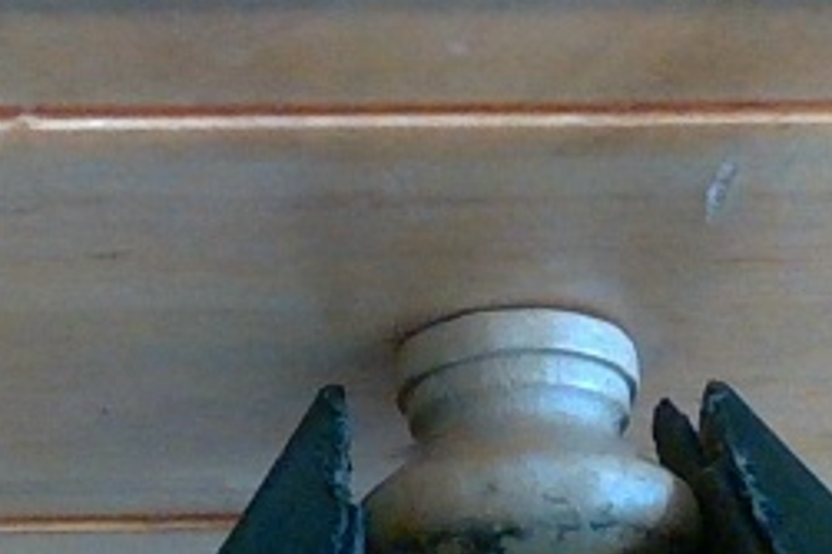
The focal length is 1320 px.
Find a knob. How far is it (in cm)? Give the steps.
Pixel: (528, 499)
Edge pixels: (389, 474), (674, 474)
Span in pixels = 674 - 389 = 285 px
True span: about 1.9 cm
Distance from the camera = focal length * true span / span in pixels = 1320 * 1.9 / 285 = 8.8 cm
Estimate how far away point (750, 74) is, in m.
0.072
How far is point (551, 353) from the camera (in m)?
0.091
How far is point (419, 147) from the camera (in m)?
0.076
